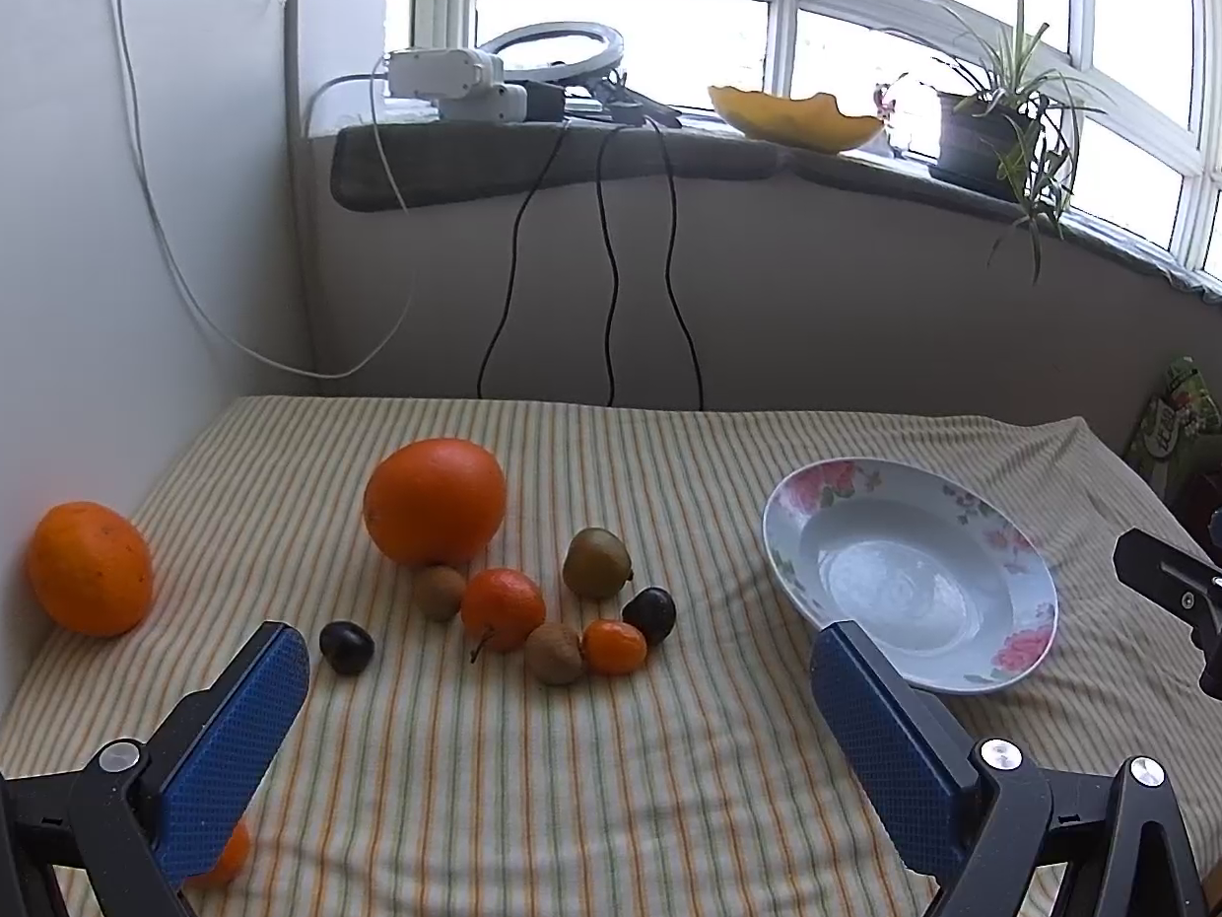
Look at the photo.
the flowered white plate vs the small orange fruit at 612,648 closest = the small orange fruit
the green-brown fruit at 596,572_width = 1.3 in
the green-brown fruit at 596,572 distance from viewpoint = 11.1 in
